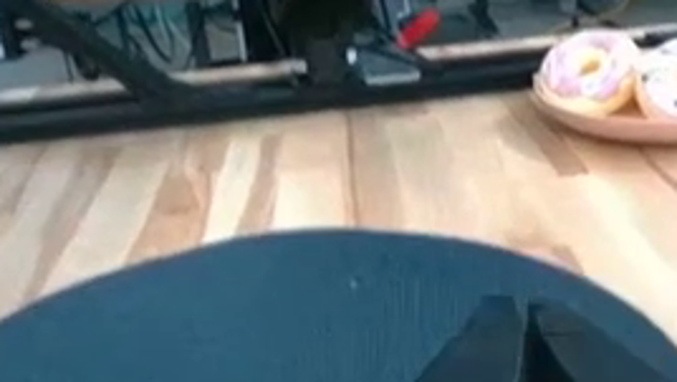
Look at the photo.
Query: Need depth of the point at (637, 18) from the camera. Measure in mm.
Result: 4103 mm
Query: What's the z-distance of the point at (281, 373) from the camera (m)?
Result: 0.390 m
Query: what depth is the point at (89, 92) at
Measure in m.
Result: 0.816 m
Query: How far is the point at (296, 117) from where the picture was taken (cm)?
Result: 74.5 cm
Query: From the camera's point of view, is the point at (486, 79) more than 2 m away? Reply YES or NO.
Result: NO
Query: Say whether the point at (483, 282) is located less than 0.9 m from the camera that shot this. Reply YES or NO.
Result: YES
